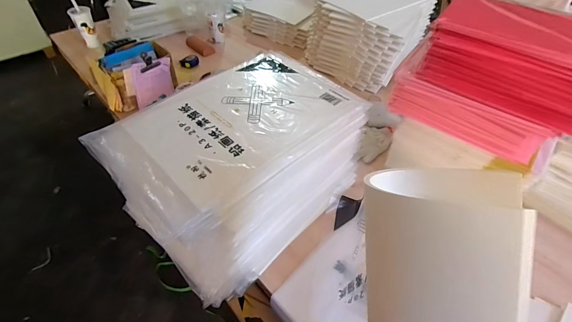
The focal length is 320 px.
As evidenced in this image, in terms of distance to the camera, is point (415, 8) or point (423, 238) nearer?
point (423, 238)

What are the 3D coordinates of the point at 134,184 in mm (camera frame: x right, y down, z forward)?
(-261, 38, 549)

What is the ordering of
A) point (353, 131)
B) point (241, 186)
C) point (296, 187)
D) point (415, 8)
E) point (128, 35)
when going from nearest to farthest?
point (241, 186) < point (296, 187) < point (353, 131) < point (415, 8) < point (128, 35)

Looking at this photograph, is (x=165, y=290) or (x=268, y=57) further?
(x=165, y=290)

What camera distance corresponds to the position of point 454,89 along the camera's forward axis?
0.65 m

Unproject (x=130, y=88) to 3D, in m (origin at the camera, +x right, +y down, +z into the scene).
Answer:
(-0.520, -0.244, 1.049)

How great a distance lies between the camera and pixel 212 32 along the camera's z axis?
138.0cm

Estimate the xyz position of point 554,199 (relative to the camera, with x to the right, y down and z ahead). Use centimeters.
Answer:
(68.2, 9.5, 80.8)

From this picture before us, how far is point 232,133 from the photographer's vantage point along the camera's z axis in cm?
61.2

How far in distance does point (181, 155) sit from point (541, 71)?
652 millimetres

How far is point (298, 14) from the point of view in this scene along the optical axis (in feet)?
5.63

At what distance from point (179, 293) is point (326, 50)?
1196 mm

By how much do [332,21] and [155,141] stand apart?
836mm

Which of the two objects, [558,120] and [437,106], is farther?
[437,106]

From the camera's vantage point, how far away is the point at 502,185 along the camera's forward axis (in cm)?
27.7

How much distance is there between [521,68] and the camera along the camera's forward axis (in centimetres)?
55.6

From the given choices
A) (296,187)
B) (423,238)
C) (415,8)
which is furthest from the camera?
(415,8)

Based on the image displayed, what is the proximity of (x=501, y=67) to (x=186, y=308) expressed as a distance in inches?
54.32

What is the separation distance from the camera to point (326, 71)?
4.137 feet

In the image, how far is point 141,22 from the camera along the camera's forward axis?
1.35 meters

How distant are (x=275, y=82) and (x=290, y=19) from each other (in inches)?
45.15

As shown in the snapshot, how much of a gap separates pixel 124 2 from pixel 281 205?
1.27 m

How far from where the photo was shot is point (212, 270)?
0.58 m
